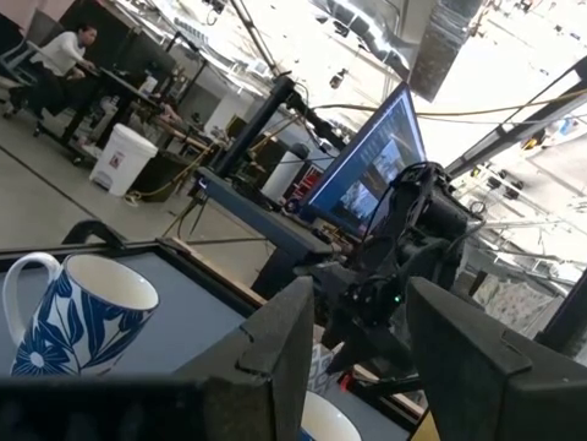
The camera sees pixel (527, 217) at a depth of 4.38m.
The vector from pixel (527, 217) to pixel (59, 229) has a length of 4.55m.
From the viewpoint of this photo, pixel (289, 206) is 1.41m away.
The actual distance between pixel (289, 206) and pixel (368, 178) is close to 0.33m.
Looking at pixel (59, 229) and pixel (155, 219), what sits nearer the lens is pixel (59, 229).
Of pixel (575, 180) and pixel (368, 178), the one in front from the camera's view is pixel (368, 178).
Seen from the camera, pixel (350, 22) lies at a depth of 3.62m.
